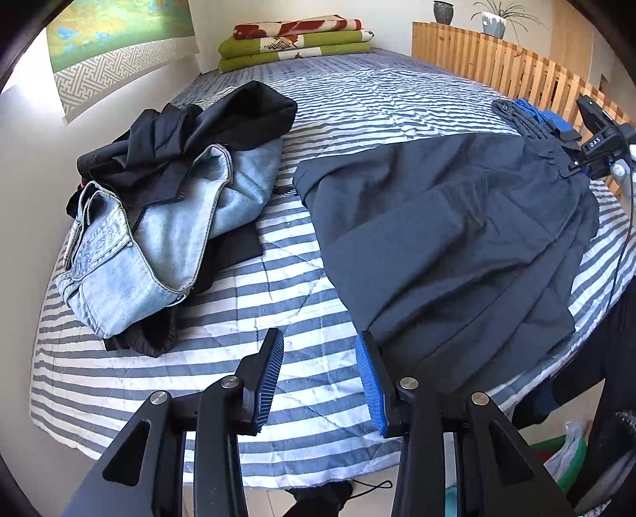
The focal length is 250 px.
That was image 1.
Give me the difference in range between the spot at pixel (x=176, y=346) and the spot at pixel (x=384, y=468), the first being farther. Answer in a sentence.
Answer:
The depth of the spot at pixel (x=176, y=346) minus the depth of the spot at pixel (x=384, y=468) comes out to 7.4 cm.
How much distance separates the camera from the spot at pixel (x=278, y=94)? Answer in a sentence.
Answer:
From the viewpoint of this photo, the spot at pixel (x=278, y=94) is 26.9 cm away.
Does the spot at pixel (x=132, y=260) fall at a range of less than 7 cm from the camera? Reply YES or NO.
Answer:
NO
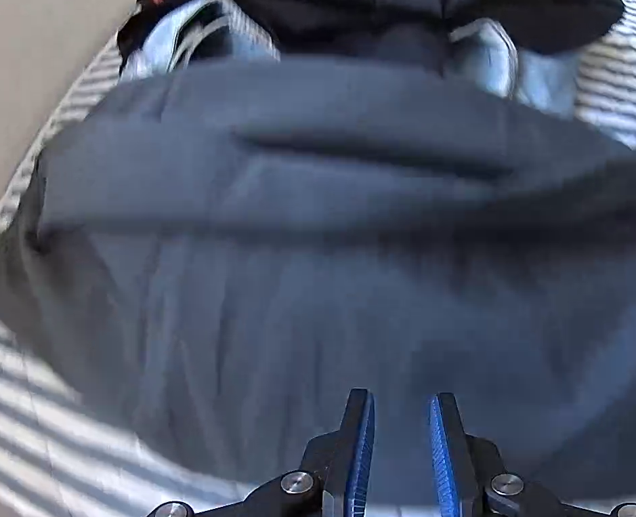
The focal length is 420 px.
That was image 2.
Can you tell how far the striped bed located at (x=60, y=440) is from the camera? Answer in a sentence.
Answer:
Seen from the camera, the striped bed located at (x=60, y=440) lies at a depth of 22.2 cm.
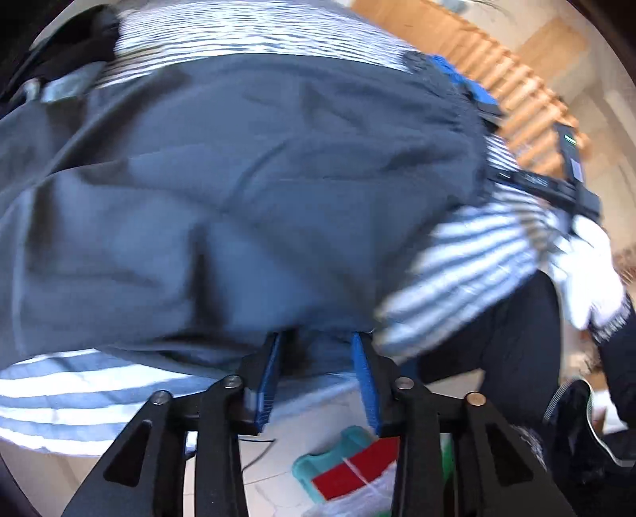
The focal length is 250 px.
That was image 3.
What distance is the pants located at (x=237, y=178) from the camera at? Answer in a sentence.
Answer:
The pants located at (x=237, y=178) appear at a camera distance of 11.0 cm.
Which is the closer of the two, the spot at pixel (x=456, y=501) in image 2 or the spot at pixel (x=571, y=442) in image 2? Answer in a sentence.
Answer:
Of the two, the spot at pixel (x=456, y=501) in image 2 and the spot at pixel (x=571, y=442) in image 2, the one nearest the camera is the spot at pixel (x=456, y=501) in image 2.
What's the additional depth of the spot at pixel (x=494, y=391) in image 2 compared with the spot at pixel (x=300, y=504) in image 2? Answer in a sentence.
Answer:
The spot at pixel (x=494, y=391) in image 2 sits deeper in the scene than the spot at pixel (x=300, y=504) in image 2, by 8.4 cm.
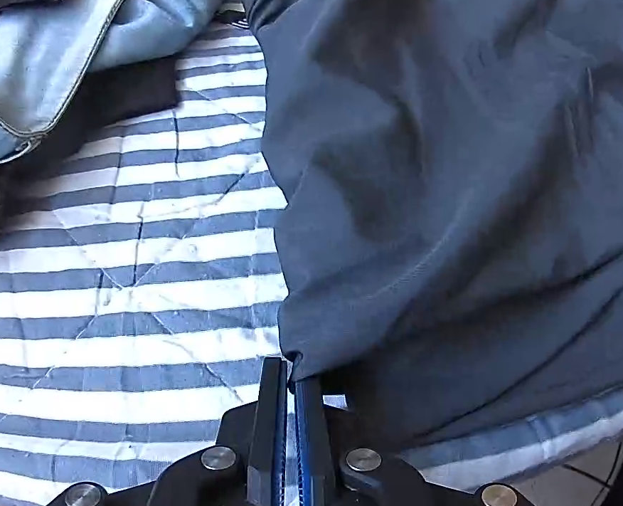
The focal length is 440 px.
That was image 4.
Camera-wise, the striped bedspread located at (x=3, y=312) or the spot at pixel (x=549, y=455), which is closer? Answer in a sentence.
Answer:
From the camera's viewpoint, the closer of the striped bedspread located at (x=3, y=312) and the spot at pixel (x=549, y=455) is the spot at pixel (x=549, y=455).
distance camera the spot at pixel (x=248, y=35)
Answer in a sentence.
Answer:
The distance from the camera to the spot at pixel (x=248, y=35) is 25.4 cm.
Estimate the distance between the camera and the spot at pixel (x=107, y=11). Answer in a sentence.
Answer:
The spot at pixel (x=107, y=11) has a depth from the camera of 20.4 cm.
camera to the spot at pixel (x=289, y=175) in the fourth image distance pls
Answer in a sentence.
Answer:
Relative to the camera, the spot at pixel (x=289, y=175) in the fourth image sits at a depth of 17.2 cm.
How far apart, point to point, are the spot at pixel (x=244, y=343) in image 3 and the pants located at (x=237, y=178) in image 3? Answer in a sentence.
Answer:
As the crow flies, the spot at pixel (x=244, y=343) in image 3 to the pants located at (x=237, y=178) in image 3 is 7.6 cm.
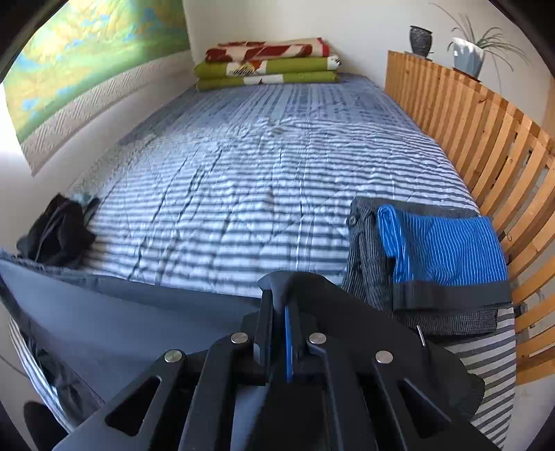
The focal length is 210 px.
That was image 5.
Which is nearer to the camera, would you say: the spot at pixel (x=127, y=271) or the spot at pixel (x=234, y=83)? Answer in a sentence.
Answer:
When the spot at pixel (x=127, y=271) and the spot at pixel (x=234, y=83) are compared by distance to the camera, the closer is the spot at pixel (x=127, y=271).
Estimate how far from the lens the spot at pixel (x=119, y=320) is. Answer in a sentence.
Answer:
The distance from the camera to the spot at pixel (x=119, y=320) is 20.9 cm.
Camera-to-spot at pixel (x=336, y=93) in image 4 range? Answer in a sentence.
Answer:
Along the camera's viewing axis, the spot at pixel (x=336, y=93) in image 4 is 18.3 cm out.
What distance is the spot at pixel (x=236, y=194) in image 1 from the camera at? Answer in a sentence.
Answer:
The distance from the camera to the spot at pixel (x=236, y=194) in image 1 is 23.4 cm.
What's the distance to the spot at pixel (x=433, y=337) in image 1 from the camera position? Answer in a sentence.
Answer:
The camera sees the spot at pixel (x=433, y=337) in image 1 at a depth of 15.6 cm.
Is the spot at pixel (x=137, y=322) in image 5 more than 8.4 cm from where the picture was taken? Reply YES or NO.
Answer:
YES
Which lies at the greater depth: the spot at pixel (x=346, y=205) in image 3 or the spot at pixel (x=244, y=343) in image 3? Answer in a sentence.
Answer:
Between the spot at pixel (x=346, y=205) in image 3 and the spot at pixel (x=244, y=343) in image 3, the one lying at greater depth is the spot at pixel (x=346, y=205) in image 3.
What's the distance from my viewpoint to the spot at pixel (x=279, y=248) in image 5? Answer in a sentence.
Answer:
The distance from the camera to the spot at pixel (x=279, y=248) in image 5 is 30.1 cm.
